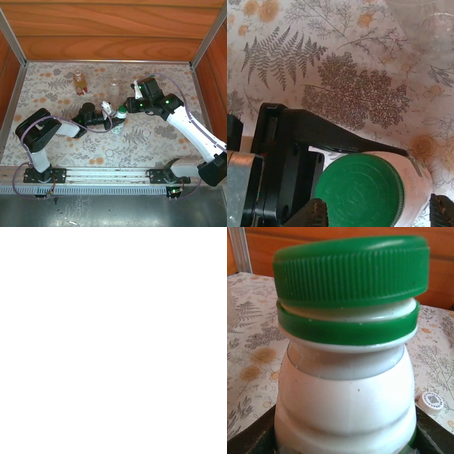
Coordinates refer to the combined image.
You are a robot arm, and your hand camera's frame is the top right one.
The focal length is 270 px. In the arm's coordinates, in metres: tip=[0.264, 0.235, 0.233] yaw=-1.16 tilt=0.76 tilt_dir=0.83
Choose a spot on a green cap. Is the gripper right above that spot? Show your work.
Green cap: pixel (359, 197)
Going straight down, the gripper lands at: (395, 204)
Offset right in the image ≈ -0.015 m
Offset up in the image ≈ 0.003 m
Image right, in the arm's axes = (cos(yaw), sin(yaw)) = (cos(-1.16), sin(-1.16)) = (0.399, -0.917)
Image up, in the arm's axes = (-sin(yaw), cos(yaw)) = (0.917, 0.399)
Move = offset right · image right + offset up · image up = -0.015 · (0.399, -0.917) + 0.003 · (0.917, 0.399) = (-0.003, 0.015) m
Target = tip + move = (0.264, 0.235) + (-0.003, 0.015) = (0.261, 0.250) m
Distance to move = √((-0.003)² + 0.015²) = 0.015 m
Lined up (within 0.02 m)? 0.015 < 0.02, so yes
